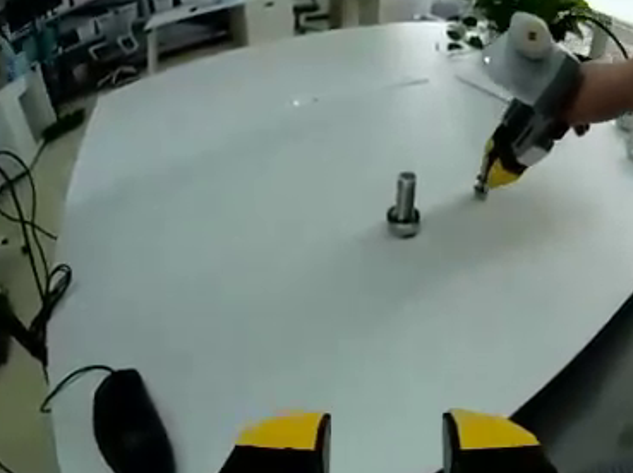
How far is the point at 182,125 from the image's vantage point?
648 millimetres

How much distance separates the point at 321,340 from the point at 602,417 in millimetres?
254

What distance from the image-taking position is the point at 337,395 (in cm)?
26.1

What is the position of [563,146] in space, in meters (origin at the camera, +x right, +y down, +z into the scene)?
(0.409, -0.161, 0.498)

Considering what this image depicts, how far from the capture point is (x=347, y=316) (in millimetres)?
312

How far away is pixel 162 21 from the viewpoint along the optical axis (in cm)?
248.1

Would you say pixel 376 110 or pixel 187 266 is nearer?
pixel 187 266

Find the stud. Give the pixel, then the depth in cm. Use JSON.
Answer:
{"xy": [403, 204], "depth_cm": 35.2}

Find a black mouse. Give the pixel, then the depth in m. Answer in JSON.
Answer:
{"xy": [132, 437], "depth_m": 0.229}

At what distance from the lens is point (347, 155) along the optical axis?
0.501 meters

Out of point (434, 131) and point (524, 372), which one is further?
point (434, 131)

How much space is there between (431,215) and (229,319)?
244mm

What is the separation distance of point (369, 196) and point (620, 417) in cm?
35.9

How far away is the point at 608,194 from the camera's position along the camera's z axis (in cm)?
40.0

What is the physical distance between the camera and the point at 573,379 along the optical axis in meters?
0.233

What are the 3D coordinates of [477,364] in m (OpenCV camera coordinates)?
(0.128, 0.104, 0.261)

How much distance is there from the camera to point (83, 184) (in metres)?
0.552

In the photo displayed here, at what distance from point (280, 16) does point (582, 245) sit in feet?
9.978

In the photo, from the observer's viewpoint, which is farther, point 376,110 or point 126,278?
point 376,110
